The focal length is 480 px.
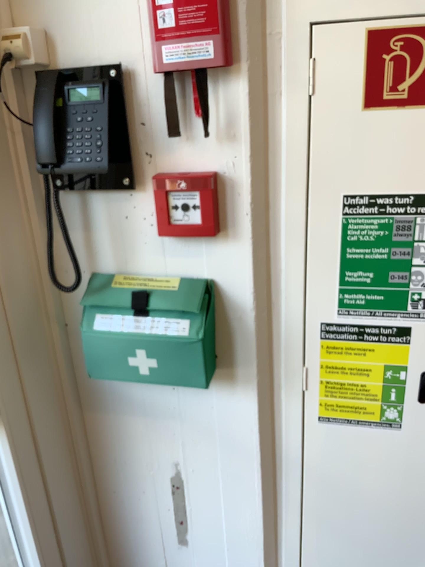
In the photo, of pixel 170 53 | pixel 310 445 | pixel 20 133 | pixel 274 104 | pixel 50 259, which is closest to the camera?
pixel 170 53

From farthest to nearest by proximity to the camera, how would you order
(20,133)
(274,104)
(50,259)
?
(50,259) > (20,133) > (274,104)

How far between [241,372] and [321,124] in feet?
1.96

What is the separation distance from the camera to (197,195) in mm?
1004

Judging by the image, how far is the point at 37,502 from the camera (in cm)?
121

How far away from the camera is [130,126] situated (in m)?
1.03

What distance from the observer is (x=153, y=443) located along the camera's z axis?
133 cm

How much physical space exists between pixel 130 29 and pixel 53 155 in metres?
0.30

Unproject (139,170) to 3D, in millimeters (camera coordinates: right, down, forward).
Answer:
(-158, -234, 1051)

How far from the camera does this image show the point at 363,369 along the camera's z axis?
1.15m

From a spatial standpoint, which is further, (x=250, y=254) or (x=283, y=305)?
(x=283, y=305)

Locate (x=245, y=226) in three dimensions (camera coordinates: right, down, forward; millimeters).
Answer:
(74, -111, 1039)

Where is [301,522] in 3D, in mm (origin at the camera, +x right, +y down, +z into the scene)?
(253, 693, 1356)

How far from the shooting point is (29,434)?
3.81ft

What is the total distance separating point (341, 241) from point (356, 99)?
0.29 metres

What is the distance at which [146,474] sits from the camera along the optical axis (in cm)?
138

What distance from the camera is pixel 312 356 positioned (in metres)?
1.16

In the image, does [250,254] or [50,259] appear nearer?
[250,254]

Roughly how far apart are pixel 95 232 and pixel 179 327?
31cm

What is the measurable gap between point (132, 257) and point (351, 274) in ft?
1.65

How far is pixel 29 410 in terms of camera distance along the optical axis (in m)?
1.15

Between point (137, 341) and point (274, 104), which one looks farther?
point (137, 341)

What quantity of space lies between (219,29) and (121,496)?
1.27 m
